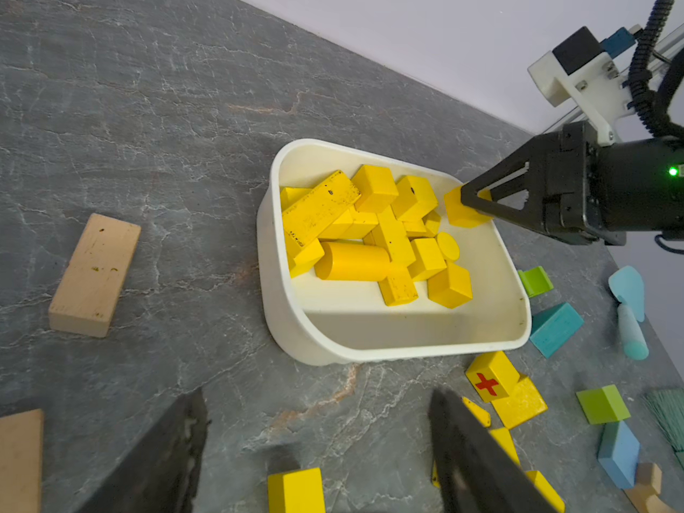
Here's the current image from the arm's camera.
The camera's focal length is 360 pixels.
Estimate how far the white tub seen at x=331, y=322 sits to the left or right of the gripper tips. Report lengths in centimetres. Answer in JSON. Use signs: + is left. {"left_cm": -1.8}
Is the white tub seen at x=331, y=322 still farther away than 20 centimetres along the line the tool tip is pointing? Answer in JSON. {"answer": false}
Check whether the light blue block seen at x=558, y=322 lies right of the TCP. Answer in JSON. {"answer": true}
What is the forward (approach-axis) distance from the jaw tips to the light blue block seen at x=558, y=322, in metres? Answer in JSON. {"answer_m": 0.246}
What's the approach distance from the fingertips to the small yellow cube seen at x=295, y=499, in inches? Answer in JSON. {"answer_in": 1.9}
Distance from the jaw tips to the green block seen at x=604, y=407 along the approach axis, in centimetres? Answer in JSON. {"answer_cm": 18.6}
